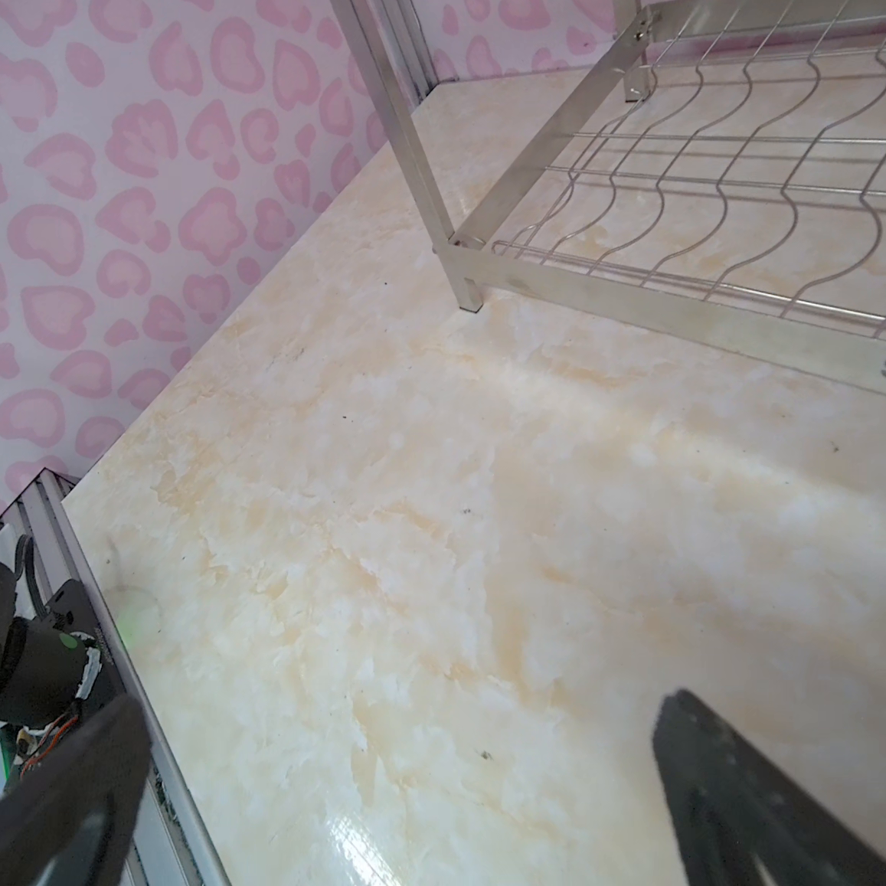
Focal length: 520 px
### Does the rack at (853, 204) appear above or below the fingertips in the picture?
The rack at (853, 204) appears above the fingertips in the picture.

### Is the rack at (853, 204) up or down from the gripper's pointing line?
Move up.

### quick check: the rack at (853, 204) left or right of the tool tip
The answer is right.

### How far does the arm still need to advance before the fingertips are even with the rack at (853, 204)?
The rack at (853, 204) is 29.0 centimeters ahead.

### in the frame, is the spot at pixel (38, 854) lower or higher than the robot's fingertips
In the frame, the spot at pixel (38, 854) appears lower than the robot's fingertips.

